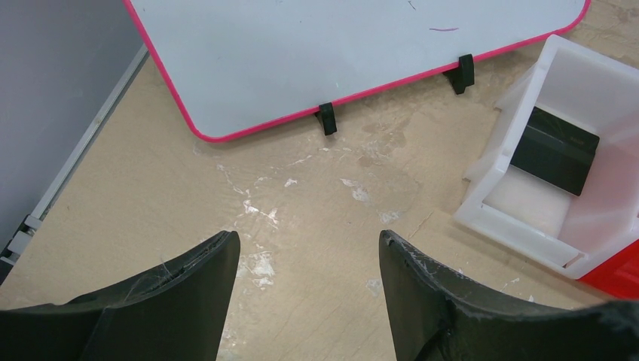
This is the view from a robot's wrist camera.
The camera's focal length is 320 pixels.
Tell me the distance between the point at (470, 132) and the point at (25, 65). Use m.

about 0.450 metres

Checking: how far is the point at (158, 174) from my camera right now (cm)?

about 34.2 centimetres

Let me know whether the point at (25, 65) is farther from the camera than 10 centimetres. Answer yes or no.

yes

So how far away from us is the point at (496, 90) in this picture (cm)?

about 35.8 centimetres

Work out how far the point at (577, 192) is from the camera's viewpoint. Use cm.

about 31.8 centimetres

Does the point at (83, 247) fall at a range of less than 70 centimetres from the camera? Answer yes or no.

yes

